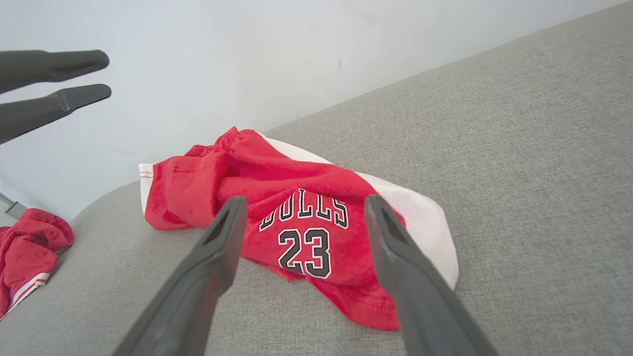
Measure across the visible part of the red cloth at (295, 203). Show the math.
True size ≈ 8.5 cm
Edges: (266, 268), (315, 163)
Size in pixels = √((315 - 266)² + (268 - 163)²) = 116 px
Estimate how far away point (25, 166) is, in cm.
81.1
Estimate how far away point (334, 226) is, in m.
0.191
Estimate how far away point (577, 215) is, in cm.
16.1
